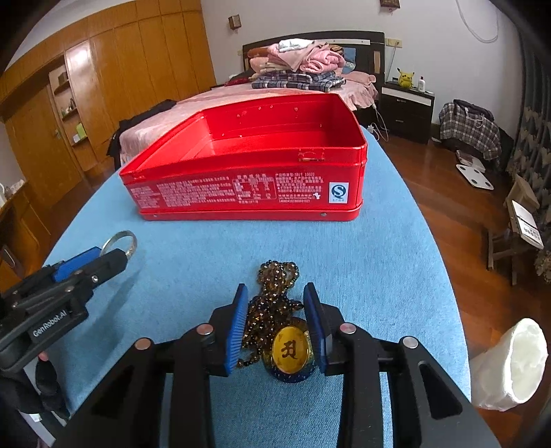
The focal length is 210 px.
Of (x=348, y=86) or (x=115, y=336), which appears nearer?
(x=115, y=336)

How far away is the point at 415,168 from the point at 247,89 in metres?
1.319

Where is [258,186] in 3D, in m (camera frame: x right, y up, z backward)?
(-0.014, 0.038, -0.164)

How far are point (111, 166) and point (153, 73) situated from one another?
4.981 feet

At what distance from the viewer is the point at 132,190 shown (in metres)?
0.187

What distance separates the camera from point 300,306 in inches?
4.98

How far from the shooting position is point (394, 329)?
107mm

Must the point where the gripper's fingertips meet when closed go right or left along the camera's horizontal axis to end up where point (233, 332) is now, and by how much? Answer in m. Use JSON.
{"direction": "left", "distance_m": 0.018}

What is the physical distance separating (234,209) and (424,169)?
149.5 centimetres

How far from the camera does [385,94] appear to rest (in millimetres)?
1346

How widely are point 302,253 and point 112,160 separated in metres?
3.333

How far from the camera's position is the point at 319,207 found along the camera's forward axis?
17.0 centimetres

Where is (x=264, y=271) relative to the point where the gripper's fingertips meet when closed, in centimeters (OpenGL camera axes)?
(-0.9, 1.1, -1.6)

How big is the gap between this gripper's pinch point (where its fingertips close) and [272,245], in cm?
5.0

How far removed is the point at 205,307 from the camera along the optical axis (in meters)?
0.138

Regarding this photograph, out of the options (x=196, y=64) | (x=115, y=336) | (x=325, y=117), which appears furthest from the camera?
(x=196, y=64)

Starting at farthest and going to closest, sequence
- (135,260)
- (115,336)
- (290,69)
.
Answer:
(290,69)
(135,260)
(115,336)

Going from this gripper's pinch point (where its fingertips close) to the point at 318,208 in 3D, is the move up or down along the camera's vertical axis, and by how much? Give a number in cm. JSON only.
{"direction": "up", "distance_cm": 5.8}

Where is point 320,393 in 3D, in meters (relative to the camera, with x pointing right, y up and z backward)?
(0.024, -0.087, -0.091)

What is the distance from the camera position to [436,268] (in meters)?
0.129

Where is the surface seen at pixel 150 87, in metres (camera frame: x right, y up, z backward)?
(-1.847, 2.188, -2.140)

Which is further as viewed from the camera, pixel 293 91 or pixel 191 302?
pixel 293 91

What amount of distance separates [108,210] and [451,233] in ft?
4.003

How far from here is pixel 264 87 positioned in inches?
47.47

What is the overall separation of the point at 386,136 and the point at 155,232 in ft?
6.223

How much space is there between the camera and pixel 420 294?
0.119 m

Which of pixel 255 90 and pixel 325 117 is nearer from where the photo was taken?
pixel 325 117
